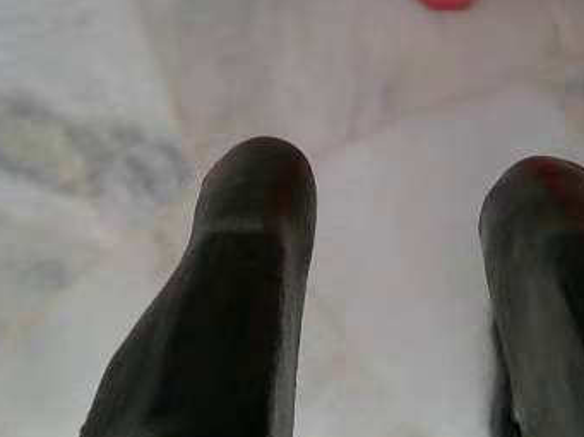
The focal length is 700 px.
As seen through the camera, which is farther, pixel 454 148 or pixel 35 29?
pixel 35 29

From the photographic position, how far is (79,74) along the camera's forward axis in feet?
2.277

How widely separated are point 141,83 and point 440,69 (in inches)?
11.43

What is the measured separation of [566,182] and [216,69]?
600mm

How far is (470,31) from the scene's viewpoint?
0.623 metres

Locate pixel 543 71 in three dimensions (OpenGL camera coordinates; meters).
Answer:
(0.232, 0.135, -0.615)

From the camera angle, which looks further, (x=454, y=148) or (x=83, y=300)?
(x=83, y=300)

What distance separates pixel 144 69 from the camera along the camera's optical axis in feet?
2.236

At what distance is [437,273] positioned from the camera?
2.095 feet

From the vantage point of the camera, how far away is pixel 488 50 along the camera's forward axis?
24.47 inches

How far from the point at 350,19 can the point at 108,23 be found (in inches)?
9.42

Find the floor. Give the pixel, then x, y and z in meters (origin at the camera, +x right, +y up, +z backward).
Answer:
(4, 9), at (-0.290, 0.211, -0.707)

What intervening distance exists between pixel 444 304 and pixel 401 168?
5.15 inches

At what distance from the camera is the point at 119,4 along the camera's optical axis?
2.243ft

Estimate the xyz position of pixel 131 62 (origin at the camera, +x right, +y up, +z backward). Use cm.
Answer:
(-15.8, 15.3, -68.4)

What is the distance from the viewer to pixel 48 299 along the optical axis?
2.329 feet

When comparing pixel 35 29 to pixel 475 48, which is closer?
pixel 475 48

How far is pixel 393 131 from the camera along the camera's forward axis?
2.100 feet
